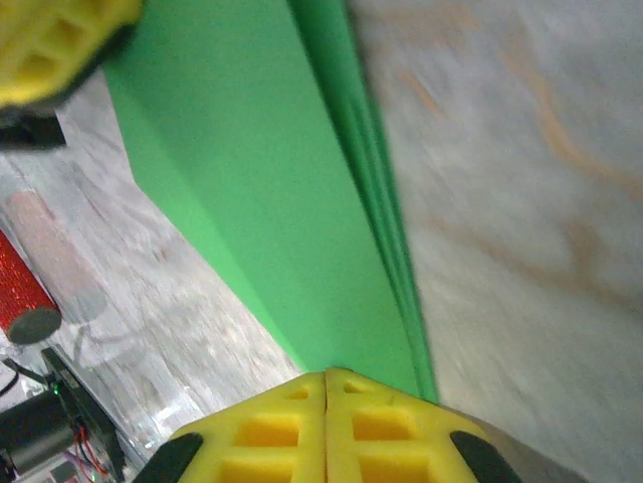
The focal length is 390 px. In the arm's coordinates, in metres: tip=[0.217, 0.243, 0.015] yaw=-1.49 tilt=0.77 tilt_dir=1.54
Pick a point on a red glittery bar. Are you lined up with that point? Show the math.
Red glittery bar: pixel (23, 294)
Spot straight below the gripper: (333, 385)
Error right in the picture ≈ -0.329 m
Error up in the picture ≈ -0.084 m, after correcting for the viewing angle (in raw pixels, the point is above the landing spot)
Picture right, in the arm's axes = (cos(yaw), sin(yaw)) = (cos(-1.49), sin(-1.49)) = (0.081, -0.997)
Picture up, in the arm's axes = (-sin(yaw), cos(yaw)) = (0.997, 0.081)
Move = error right × picture right + error up × picture up = -0.329 × (0.081, -0.997) + (-0.084) × (0.997, 0.081) = (-0.110, 0.321) m
Goal = tip + move = (0.217, 0.243) + (-0.110, 0.321) = (0.107, 0.564) m
Distance to move = √((-0.110)² + 0.321²) = 0.339 m
Lined up (within 0.02 m)? 0.339 ≥ 0.02, so no
